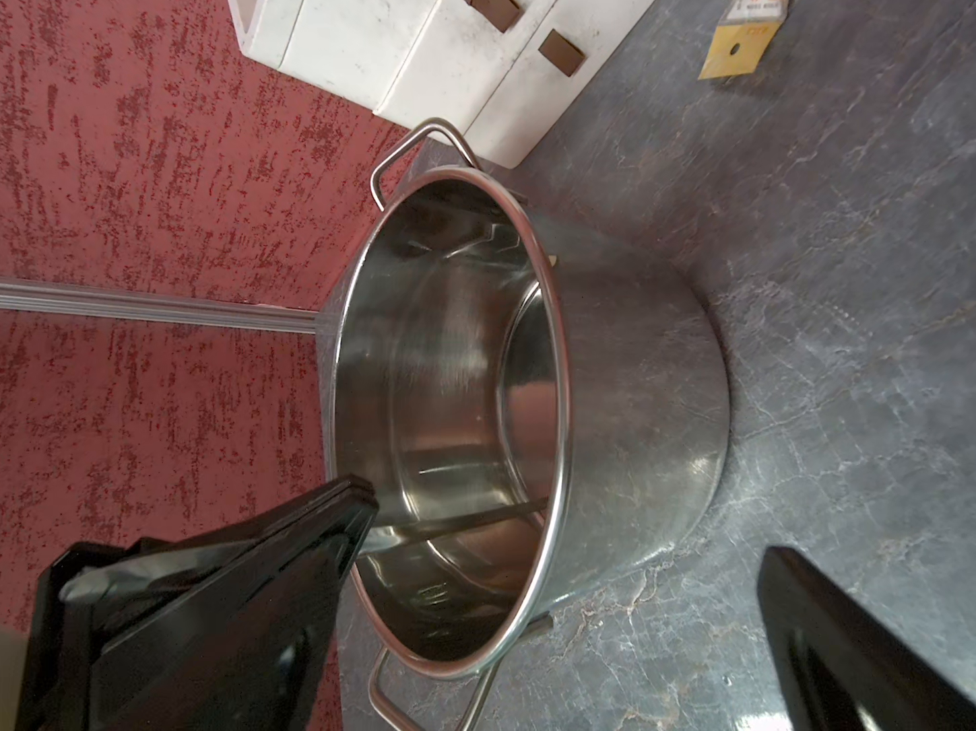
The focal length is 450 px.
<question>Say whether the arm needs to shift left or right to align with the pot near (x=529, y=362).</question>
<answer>Left</answer>
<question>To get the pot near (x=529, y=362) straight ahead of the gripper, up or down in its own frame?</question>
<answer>Down</answer>
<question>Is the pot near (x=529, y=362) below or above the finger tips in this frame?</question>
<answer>Above</answer>
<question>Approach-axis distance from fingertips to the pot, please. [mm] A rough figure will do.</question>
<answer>297 mm</answer>
